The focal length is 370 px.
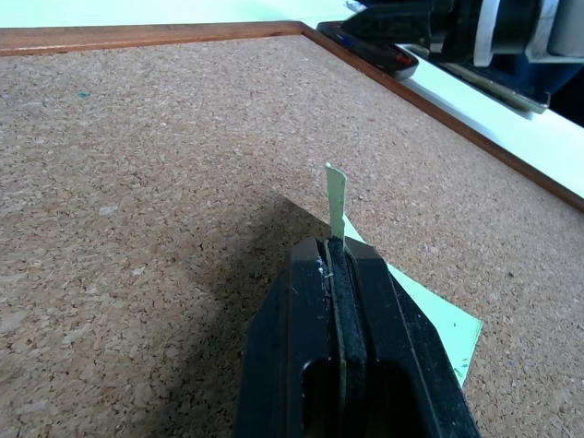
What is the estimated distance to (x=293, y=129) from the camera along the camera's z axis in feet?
0.59

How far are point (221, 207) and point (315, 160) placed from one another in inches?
2.27

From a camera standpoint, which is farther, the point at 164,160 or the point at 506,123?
the point at 506,123

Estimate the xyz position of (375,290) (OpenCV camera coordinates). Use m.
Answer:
(0.016, 0.014, 0.070)

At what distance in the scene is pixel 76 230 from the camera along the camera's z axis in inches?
3.94

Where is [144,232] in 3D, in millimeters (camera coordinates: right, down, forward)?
(-43, 4, 107)

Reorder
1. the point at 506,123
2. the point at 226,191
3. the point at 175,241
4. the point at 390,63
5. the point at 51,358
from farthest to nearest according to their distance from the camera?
the point at 506,123, the point at 390,63, the point at 226,191, the point at 175,241, the point at 51,358

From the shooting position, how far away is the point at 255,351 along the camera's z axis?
6.9cm

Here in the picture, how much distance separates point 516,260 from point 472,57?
0.628 ft

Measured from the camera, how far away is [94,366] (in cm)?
7.8

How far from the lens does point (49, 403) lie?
71 millimetres

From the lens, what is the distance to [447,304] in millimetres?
129

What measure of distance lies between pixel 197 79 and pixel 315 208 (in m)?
0.10

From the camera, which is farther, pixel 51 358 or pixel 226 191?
pixel 226 191

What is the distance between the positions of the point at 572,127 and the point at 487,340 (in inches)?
18.12

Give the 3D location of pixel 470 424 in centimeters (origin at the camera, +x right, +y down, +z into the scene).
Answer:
(2.6, 3.0, 5.2)

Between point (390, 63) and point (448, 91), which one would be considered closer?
point (390, 63)

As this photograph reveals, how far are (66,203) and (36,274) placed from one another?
0.03 m

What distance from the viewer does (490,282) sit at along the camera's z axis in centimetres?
14.6

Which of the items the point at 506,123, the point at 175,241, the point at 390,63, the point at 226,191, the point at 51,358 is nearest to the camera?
the point at 51,358

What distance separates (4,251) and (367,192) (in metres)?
0.13

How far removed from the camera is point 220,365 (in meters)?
0.09

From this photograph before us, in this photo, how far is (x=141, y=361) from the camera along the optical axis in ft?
0.27
